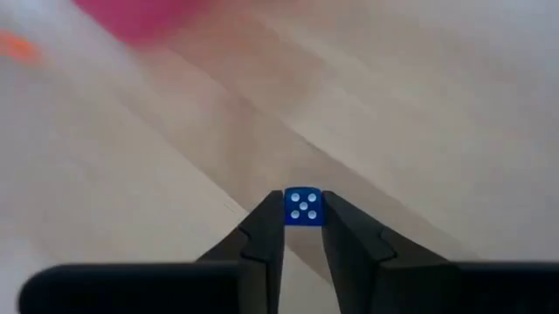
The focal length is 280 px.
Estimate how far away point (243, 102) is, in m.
0.164
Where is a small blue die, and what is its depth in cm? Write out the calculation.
Location: (303, 197)
Edge pixels: (303, 186), (305, 225)
Apparent size = sqrt((305 - 303)**2 + (225 - 186)**2) = 39 px
Physical size ~ 1.3 cm
Depth = focal length * physical size / apparent size = 280 * 1.3 / 39 = 9.3 cm
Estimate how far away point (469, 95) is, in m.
0.142
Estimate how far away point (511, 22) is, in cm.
15.2
